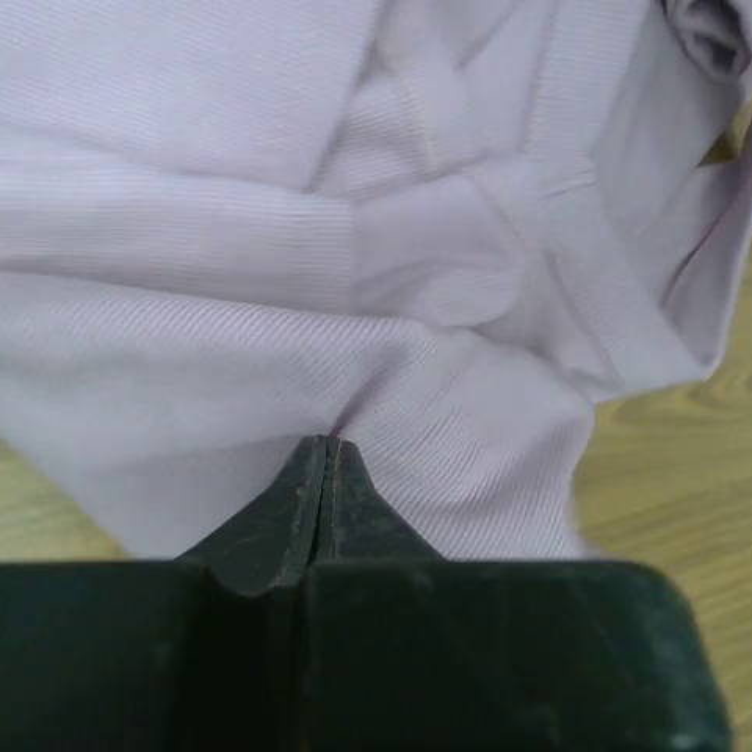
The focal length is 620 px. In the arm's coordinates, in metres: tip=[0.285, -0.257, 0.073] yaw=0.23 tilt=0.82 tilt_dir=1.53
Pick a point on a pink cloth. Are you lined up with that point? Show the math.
Pink cloth: at (180, 238)
Spot straight below the gripper: (308, 433)
Gap right in the picture ≈ -0.032 m
Gap up in the picture ≈ 0.055 m
Picture right, in the arm's axes = (cos(yaw), sin(yaw)) = (cos(0.23), sin(0.23)) = (0.974, 0.228)
Picture up, in the arm's axes = (-sin(yaw), cos(yaw)) = (-0.228, 0.974)
Move = gap right × picture right + gap up × picture up = -0.032 × (0.974, 0.228) + 0.055 × (-0.228, 0.974) = (-0.044, 0.046) m
Goal = tip + move = (0.285, -0.257) + (-0.044, 0.046) = (0.241, -0.211) m
Length of the move = √((-0.044)² + 0.046²) = 0.064 m
Lined up (within 0.02 m)? 0.064 ≥ 0.02, so no
